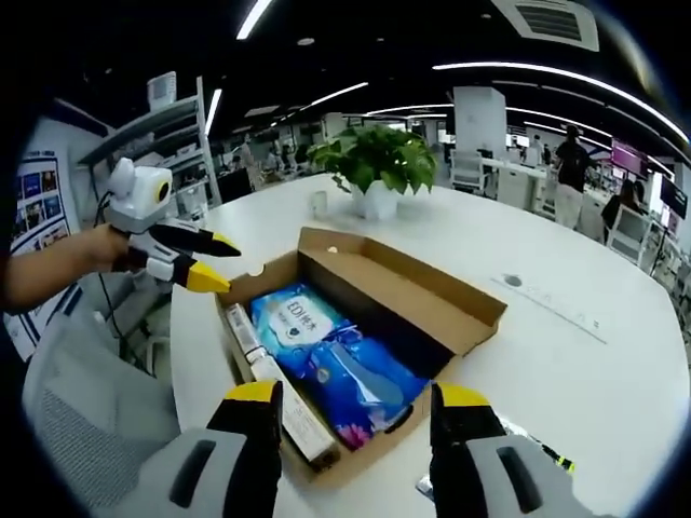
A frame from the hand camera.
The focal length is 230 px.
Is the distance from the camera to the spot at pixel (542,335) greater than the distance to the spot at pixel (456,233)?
no
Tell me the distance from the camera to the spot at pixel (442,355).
Approximately 7.3 inches.
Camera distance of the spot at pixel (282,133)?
Maybe 202.8 inches.
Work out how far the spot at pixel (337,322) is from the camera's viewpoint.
Its depth is about 11.5 inches.
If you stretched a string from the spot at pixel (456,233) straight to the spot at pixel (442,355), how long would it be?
It's about 18.6 inches.
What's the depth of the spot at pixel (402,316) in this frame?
It's roughly 8.5 inches from the lens.
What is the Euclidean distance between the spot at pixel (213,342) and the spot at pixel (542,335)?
I get 21.0 inches.
